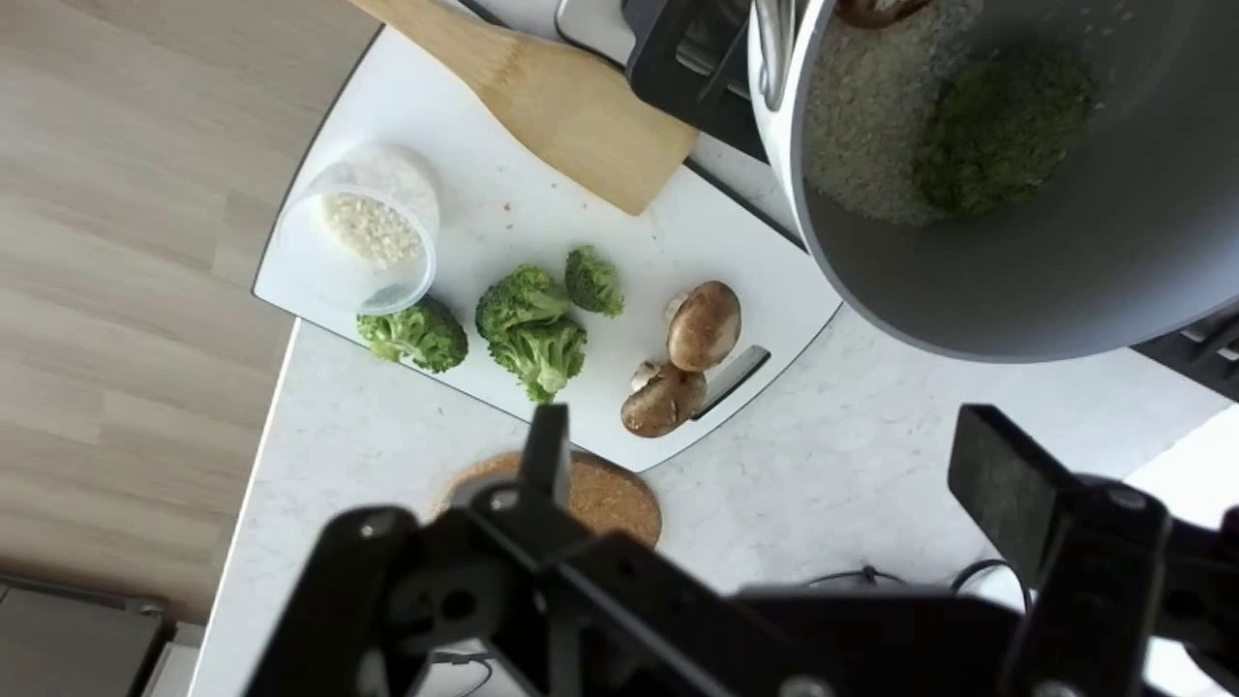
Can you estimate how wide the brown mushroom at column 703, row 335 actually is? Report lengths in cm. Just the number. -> 5.3
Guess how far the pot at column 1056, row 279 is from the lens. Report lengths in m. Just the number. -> 0.283
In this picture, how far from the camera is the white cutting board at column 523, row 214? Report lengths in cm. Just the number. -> 38.5
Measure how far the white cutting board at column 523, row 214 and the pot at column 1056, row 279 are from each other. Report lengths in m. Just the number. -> 0.253
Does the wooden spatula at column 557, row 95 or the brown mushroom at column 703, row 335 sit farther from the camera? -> brown mushroom
